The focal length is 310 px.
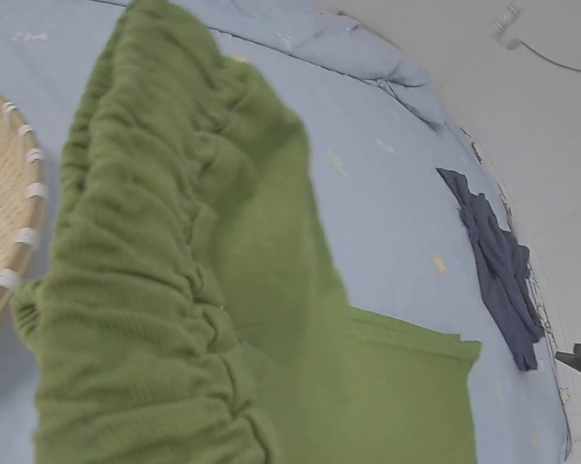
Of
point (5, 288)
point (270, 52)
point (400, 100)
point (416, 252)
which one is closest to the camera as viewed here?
point (5, 288)

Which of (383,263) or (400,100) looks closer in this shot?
(383,263)

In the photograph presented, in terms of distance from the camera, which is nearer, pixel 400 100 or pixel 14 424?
pixel 14 424

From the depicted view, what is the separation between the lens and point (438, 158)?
82.0 centimetres

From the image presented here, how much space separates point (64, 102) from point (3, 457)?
329 millimetres

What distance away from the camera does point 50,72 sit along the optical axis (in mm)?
273

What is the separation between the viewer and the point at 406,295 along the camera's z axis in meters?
0.396

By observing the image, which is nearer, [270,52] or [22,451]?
[22,451]

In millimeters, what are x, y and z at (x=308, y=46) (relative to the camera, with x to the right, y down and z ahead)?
(60, -402, 663)

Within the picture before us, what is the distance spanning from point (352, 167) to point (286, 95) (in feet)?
0.512

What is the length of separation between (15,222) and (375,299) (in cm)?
35.2

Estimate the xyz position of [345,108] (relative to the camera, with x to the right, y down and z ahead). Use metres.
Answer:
(0.114, -0.240, 0.621)

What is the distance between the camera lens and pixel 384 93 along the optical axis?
0.872m

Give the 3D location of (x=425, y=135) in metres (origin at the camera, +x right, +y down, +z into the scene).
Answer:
(0.378, -0.270, 0.874)

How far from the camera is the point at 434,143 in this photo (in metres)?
0.882

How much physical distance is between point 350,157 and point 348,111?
168 millimetres

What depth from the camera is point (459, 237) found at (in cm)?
61.9

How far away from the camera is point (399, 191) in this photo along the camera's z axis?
545 mm

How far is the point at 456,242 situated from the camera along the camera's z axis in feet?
1.959

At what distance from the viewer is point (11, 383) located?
11.5 cm

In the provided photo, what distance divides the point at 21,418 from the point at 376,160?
0.587 metres

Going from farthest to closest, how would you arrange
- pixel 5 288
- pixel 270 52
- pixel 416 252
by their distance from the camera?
pixel 270 52 > pixel 416 252 > pixel 5 288

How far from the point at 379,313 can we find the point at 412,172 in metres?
0.380
